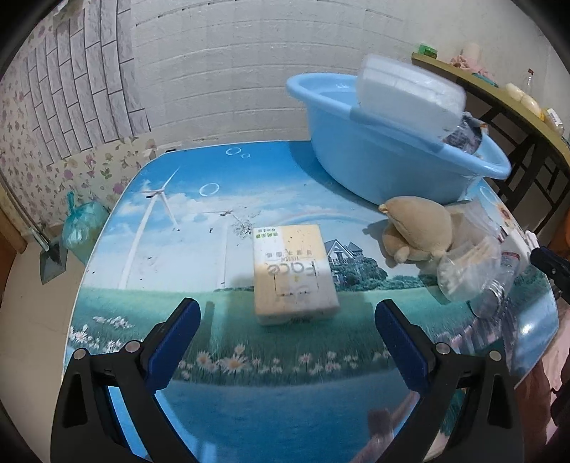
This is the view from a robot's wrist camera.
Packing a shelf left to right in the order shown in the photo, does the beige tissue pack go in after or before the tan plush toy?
before

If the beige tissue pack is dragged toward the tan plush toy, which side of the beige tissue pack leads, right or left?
right

